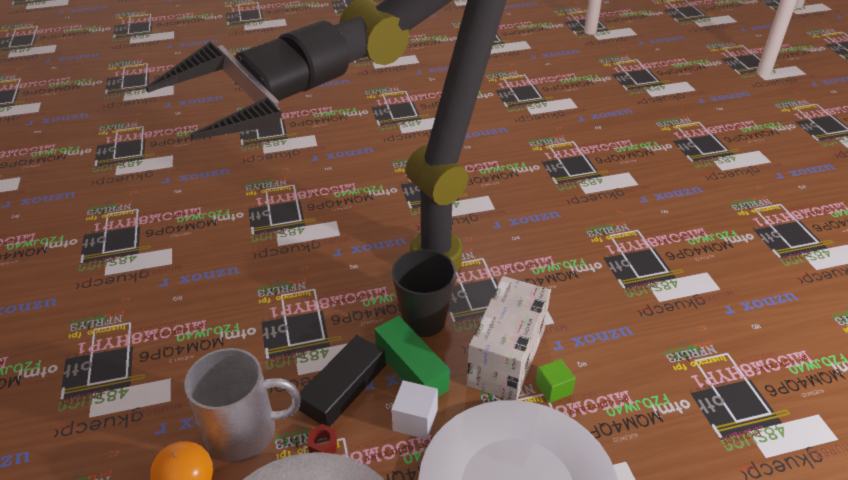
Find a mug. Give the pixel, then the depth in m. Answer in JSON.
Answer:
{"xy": [243, 418], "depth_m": 0.783}

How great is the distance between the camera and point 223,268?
1.068 m

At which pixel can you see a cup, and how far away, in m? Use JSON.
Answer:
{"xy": [424, 279], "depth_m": 0.981}

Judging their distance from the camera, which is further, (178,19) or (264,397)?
(178,19)

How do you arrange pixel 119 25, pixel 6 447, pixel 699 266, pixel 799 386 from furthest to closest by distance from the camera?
1. pixel 119 25
2. pixel 699 266
3. pixel 799 386
4. pixel 6 447

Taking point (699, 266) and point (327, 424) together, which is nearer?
point (327, 424)

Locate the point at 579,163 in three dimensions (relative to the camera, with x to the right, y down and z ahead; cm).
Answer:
(27.2, -13.4, 126.0)

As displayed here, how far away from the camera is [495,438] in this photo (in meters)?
0.844

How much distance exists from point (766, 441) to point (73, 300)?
929 millimetres

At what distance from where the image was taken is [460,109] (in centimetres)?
89.6

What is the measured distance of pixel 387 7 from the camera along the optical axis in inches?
32.75

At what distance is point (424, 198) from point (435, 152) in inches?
2.92

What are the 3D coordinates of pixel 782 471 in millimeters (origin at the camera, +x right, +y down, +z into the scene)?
(407, 263, 816)

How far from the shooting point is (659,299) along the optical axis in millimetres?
1016

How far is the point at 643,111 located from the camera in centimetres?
138.6

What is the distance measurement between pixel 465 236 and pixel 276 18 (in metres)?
0.882

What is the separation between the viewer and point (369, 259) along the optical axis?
1081mm

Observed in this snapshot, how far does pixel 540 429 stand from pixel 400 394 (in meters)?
0.170

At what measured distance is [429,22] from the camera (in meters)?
1.680
